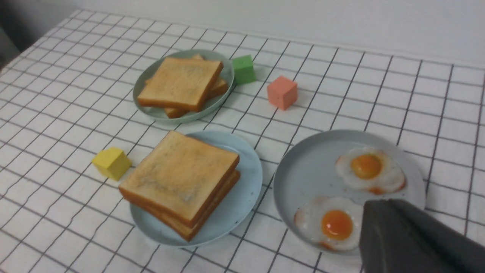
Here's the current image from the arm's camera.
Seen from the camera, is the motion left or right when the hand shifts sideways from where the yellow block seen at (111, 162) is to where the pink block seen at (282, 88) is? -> right
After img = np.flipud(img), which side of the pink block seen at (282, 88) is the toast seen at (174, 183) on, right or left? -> left
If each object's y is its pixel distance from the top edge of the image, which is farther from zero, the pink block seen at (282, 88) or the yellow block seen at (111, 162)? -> the yellow block
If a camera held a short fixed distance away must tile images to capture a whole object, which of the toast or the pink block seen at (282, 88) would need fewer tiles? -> the pink block
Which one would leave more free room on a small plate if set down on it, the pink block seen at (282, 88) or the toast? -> the pink block
